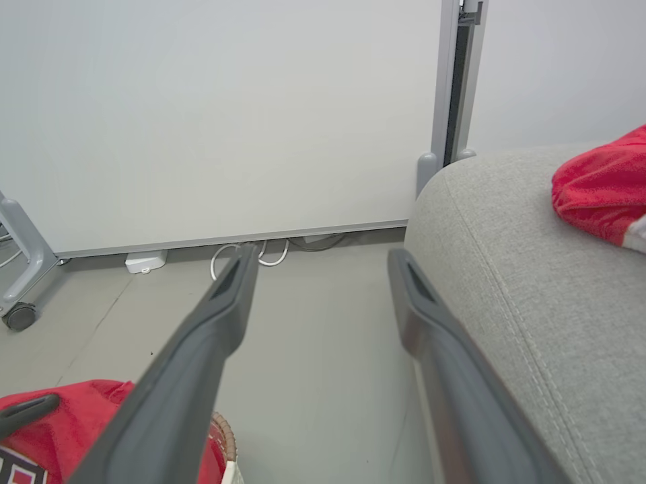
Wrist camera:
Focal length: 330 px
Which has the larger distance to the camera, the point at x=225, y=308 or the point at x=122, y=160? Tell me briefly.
I think the point at x=122, y=160.
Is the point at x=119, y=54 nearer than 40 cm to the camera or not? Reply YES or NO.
NO.
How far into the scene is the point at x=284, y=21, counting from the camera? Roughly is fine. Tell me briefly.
Estimated at 54 cm.
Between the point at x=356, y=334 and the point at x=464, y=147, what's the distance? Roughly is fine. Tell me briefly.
That's roughly 45 cm.
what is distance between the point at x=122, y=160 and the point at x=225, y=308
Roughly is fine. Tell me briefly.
76 cm or so.
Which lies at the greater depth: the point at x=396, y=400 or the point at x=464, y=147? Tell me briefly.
That would be the point at x=464, y=147.
